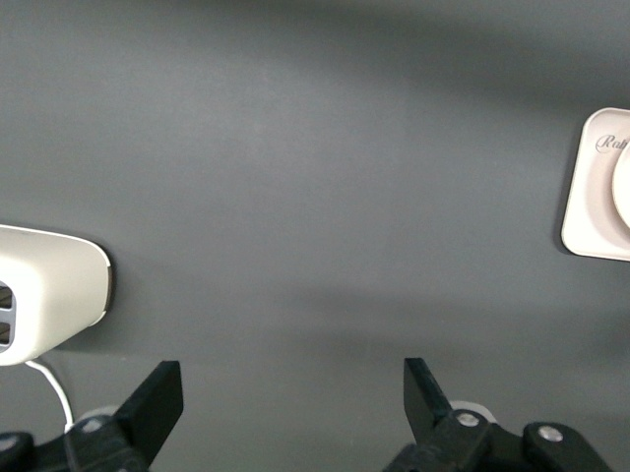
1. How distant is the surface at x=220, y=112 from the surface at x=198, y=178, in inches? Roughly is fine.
4 inches
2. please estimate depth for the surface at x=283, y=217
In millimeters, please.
574 millimeters
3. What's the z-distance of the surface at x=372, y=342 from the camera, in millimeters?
604 millimeters
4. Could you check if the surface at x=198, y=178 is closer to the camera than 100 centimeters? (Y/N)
Y
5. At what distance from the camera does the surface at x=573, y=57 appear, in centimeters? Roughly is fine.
55 centimeters
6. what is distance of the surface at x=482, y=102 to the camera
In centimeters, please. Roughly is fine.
56 centimeters
